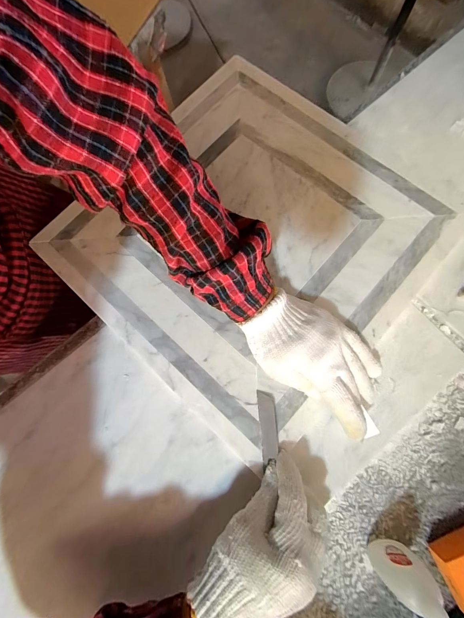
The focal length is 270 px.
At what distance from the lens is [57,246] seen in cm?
34.8

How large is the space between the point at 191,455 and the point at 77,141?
0.294 metres

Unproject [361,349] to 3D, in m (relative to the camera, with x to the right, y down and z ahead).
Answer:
(0.134, 0.041, 0.284)

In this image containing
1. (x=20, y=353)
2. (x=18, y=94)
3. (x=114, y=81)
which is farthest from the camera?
(x=20, y=353)

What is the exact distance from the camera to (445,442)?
0.299m

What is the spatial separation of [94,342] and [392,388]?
34.5cm

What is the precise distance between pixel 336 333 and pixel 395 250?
0.144 meters

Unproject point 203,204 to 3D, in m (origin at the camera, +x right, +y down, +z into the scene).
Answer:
(-0.023, -0.086, 0.224)

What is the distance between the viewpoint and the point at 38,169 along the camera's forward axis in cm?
16.2

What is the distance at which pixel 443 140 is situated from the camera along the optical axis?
0.358m

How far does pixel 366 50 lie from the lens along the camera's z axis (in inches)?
52.15

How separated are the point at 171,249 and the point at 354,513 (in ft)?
1.063

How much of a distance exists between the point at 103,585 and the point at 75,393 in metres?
0.187

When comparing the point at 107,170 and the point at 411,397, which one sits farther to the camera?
the point at 411,397

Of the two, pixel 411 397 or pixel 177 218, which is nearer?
pixel 177 218

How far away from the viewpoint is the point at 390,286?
0.315 metres

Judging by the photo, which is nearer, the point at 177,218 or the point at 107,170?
the point at 107,170

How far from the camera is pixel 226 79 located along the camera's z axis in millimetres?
390

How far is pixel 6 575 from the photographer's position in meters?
0.280

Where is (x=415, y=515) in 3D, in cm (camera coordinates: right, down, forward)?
(19.1, 21.4, 28.7)

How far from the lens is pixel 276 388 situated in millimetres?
298

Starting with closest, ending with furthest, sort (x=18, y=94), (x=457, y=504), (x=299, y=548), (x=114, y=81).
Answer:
(x=18, y=94) < (x=114, y=81) < (x=299, y=548) < (x=457, y=504)

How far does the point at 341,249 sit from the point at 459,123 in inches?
9.66
